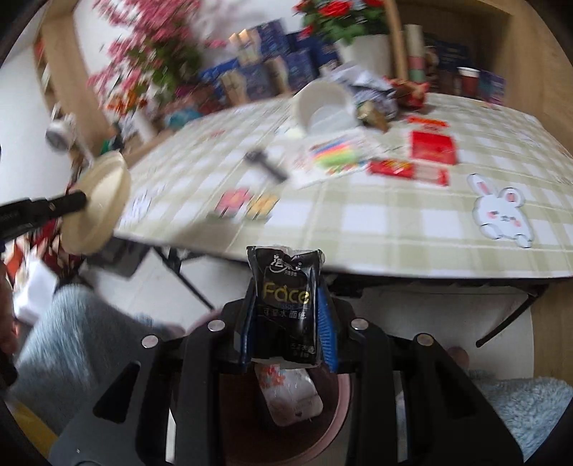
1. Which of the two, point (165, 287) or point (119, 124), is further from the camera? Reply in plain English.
Point (119, 124) lies farther out.
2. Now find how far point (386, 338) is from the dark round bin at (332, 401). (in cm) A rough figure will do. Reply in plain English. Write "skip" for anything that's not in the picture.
roughly 41 cm
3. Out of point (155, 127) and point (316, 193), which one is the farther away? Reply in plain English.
Point (155, 127), by depth.
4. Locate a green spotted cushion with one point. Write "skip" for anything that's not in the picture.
skip
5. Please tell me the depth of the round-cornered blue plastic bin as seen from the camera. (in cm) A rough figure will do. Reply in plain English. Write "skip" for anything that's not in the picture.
skip
